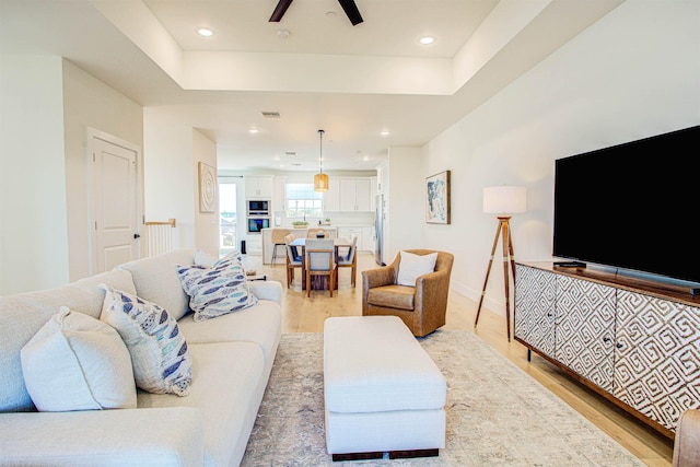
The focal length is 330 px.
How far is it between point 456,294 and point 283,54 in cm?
394

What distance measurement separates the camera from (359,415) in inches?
61.4

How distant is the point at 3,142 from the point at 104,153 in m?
0.74

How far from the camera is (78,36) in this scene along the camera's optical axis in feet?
8.62

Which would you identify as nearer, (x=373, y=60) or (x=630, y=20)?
(x=630, y=20)

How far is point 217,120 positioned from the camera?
16.1ft

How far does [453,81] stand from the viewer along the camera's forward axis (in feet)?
12.5

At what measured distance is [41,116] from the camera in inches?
116

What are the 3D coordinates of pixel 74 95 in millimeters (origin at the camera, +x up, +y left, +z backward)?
(1313, 2621, -3119)

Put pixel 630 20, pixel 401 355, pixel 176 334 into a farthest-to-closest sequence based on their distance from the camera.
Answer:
pixel 630 20, pixel 401 355, pixel 176 334

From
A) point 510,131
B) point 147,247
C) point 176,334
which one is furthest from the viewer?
point 147,247

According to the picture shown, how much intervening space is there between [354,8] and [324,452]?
9.49 feet

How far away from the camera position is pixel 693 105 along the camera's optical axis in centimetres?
183

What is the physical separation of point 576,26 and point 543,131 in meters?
0.83

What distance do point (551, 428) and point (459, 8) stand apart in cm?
324

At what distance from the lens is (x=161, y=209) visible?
17.4 feet

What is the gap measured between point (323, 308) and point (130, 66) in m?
3.27

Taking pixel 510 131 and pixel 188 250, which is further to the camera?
pixel 510 131

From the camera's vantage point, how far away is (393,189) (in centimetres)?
675

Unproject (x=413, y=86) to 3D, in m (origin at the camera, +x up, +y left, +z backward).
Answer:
(1.71, -0.75, -3.82)

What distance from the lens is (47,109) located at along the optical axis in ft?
9.68

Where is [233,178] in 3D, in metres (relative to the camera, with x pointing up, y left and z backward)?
(1.67, 3.56, -10.01)

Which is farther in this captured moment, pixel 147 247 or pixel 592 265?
pixel 147 247
